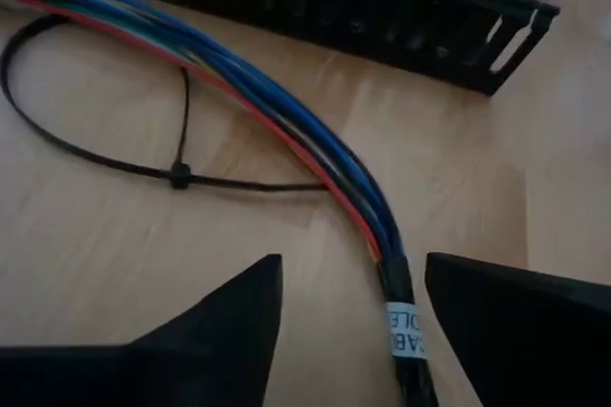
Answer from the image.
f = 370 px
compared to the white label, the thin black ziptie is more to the left in this shot.
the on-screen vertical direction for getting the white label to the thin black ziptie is up
